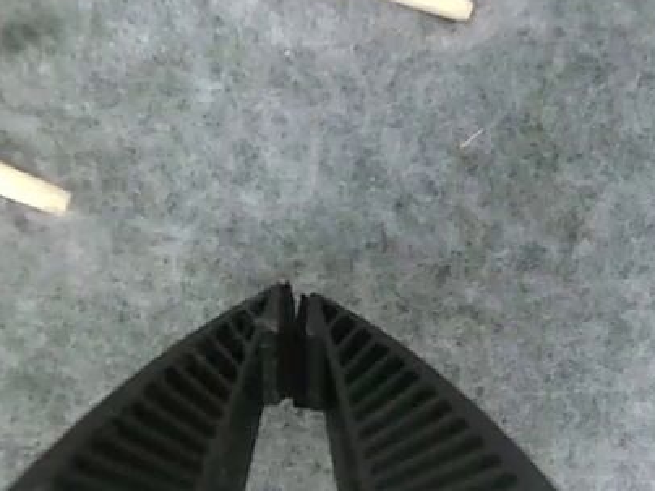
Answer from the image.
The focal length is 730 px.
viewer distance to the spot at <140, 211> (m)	0.13
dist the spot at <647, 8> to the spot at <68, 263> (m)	0.12
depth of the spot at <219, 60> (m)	0.13
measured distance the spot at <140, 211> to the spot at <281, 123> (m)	0.03
